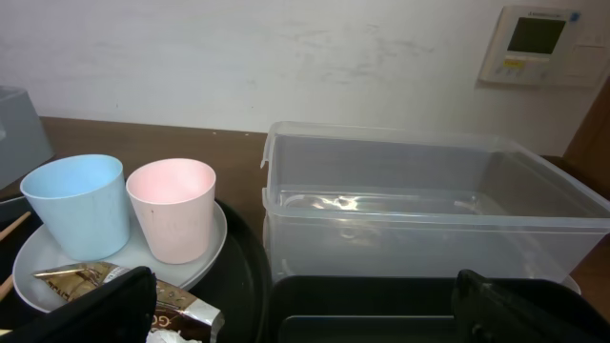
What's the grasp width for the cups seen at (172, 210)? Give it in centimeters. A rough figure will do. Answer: 6 cm.
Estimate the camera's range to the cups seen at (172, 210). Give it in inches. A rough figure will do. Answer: 10 in.
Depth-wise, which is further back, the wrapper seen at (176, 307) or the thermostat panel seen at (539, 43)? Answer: The thermostat panel.
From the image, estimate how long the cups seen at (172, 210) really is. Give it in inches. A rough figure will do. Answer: 4 in.
